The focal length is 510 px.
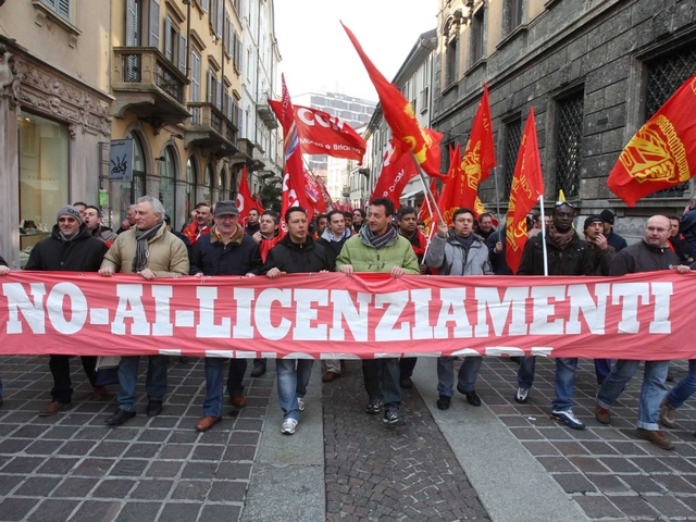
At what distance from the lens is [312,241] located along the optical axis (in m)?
4.48

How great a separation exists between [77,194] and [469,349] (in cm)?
1003

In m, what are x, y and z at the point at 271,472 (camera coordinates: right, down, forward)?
(-0.51, 1.42, 3.45)

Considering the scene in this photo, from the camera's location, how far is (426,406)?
4.77m

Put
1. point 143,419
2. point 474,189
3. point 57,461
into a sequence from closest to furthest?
point 57,461 → point 143,419 → point 474,189

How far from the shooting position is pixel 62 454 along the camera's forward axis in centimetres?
361

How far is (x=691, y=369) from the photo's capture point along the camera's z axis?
13.8 feet

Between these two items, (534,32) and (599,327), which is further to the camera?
(534,32)

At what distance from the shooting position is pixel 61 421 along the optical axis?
4.19 metres

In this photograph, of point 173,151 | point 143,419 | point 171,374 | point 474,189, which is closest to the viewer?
point 143,419

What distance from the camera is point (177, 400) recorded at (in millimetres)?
4746

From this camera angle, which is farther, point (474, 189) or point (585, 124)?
point (585, 124)

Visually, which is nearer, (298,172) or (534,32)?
(298,172)

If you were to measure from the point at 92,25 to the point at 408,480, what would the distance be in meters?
12.3

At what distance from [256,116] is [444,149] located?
21.5 m

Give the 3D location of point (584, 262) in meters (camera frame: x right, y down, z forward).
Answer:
(2.11, 0.01, 4.59)

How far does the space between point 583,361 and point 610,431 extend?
250cm

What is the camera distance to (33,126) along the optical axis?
32.4 ft

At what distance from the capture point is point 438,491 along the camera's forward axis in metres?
3.31

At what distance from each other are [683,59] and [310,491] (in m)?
8.80

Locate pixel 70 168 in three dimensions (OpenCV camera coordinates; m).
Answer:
(-6.00, -2.01, 11.11)

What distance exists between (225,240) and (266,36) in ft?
150

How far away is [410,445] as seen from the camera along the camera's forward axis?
396 cm
